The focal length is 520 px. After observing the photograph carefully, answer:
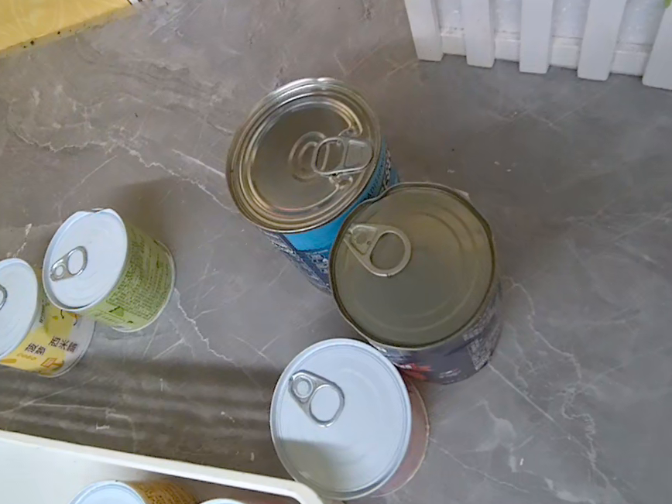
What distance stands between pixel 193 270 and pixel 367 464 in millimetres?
208

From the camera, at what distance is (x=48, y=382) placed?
0.405 meters

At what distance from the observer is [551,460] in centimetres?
30.1

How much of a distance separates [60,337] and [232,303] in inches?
5.45

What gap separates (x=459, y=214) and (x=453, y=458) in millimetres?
143

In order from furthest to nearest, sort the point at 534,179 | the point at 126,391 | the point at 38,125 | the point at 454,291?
the point at 38,125 → the point at 126,391 → the point at 534,179 → the point at 454,291

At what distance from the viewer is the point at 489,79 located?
39.2cm

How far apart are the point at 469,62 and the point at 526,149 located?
3.02 inches

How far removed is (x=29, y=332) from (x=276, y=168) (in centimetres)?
22.7

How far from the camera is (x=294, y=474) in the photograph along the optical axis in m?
0.271

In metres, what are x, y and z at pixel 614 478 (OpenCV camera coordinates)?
(0.141, 0.110, 0.291)

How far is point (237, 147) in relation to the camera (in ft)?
0.961

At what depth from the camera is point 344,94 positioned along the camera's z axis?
11.13 inches

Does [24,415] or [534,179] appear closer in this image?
[534,179]

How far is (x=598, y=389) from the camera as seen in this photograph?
307mm

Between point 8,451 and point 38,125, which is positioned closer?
point 8,451

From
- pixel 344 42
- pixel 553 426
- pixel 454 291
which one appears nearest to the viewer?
pixel 454 291

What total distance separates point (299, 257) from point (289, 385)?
0.221 ft

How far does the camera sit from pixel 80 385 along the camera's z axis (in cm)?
39.6

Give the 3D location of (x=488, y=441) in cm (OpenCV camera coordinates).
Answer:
(8.4, 10.1, 31.2)

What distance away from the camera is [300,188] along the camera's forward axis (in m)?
0.272

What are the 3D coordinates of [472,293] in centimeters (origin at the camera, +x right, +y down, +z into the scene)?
(5.7, 1.7, 23.6)
